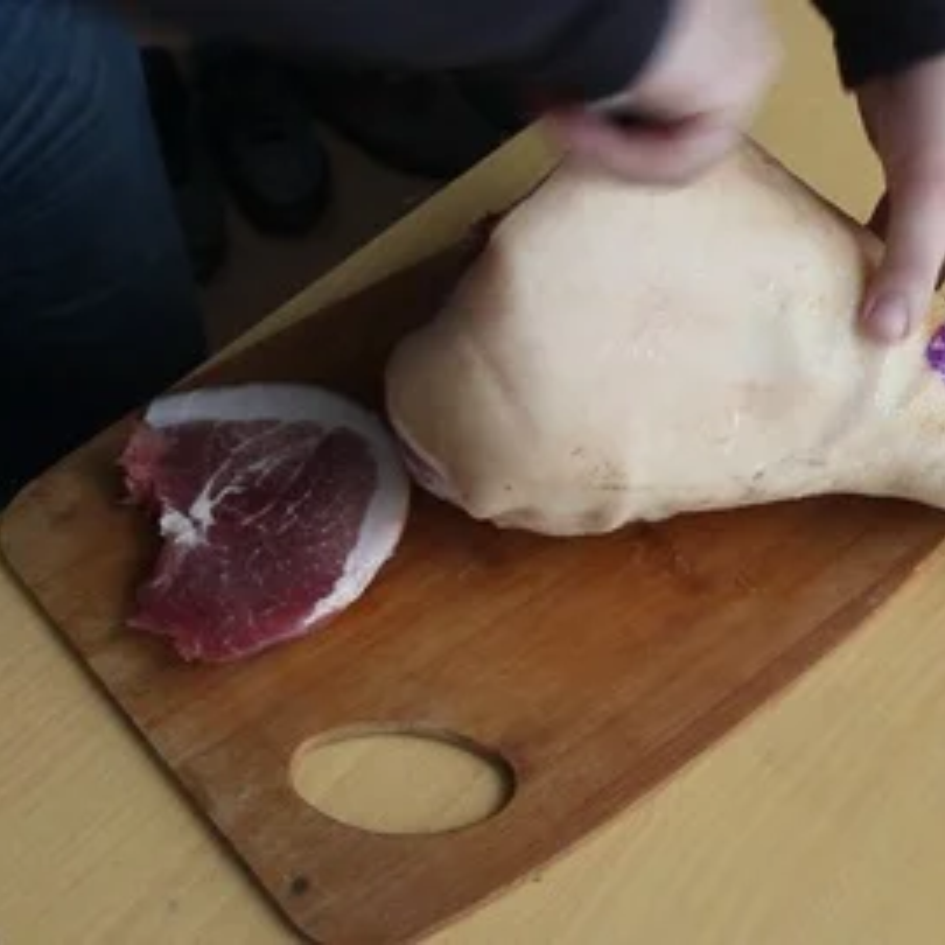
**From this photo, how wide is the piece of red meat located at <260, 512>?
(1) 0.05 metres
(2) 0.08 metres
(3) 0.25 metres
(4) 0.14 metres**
4

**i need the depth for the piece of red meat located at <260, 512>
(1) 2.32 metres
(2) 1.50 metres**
2

